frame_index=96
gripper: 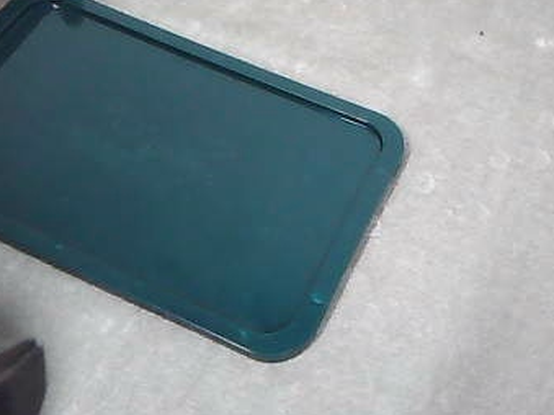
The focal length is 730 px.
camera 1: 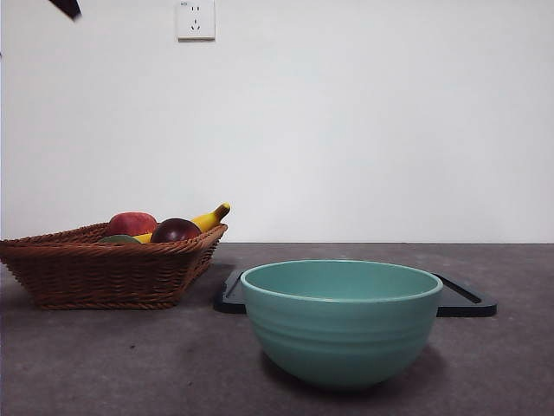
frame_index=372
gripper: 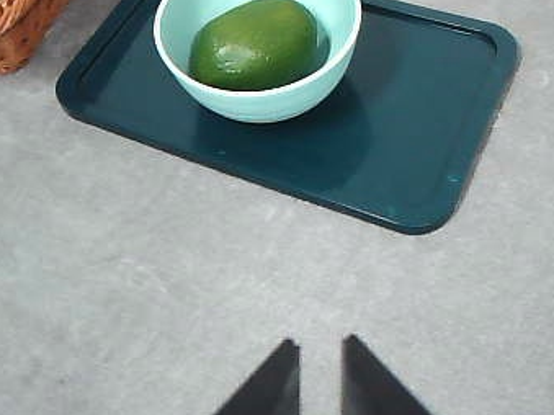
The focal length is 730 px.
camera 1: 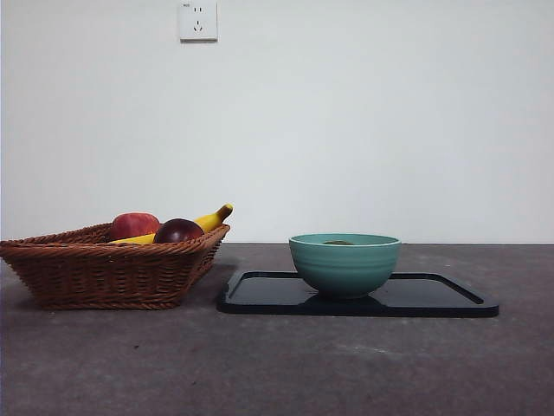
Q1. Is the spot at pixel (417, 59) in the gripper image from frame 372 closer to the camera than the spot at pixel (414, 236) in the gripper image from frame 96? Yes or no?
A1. no

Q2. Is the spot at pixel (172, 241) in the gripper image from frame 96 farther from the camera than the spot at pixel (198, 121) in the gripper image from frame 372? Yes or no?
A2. no

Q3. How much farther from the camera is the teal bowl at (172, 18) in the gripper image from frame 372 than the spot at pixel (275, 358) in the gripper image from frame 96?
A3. 3.1 in

